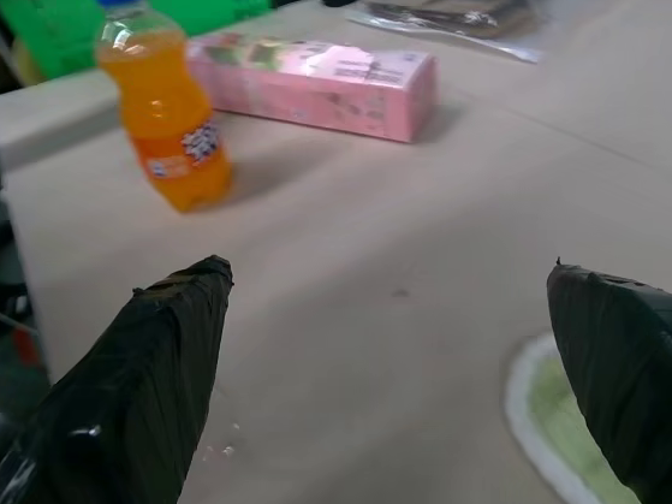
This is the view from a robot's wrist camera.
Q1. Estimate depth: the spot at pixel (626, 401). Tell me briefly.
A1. Estimated at 7.3 cm.

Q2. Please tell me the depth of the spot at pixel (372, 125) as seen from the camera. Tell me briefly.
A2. Depth: 38.0 cm.

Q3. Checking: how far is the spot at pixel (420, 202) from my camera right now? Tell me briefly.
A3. Its depth is about 31.8 cm.

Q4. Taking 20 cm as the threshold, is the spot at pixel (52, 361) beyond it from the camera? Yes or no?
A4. Yes.

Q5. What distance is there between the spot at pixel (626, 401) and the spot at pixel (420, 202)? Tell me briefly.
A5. Close to 25.2 cm.

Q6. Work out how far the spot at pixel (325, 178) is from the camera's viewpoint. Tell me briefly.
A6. Roughly 35.6 cm from the viewpoint.

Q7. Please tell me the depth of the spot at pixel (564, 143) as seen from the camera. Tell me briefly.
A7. Close to 34.4 cm.

